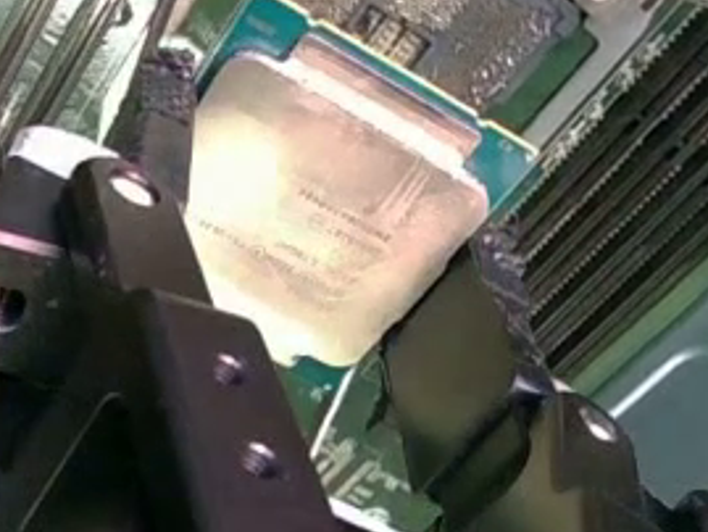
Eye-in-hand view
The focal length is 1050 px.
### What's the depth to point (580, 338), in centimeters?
23.3

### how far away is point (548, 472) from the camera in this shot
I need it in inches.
4.5

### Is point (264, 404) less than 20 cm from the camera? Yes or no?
Yes.

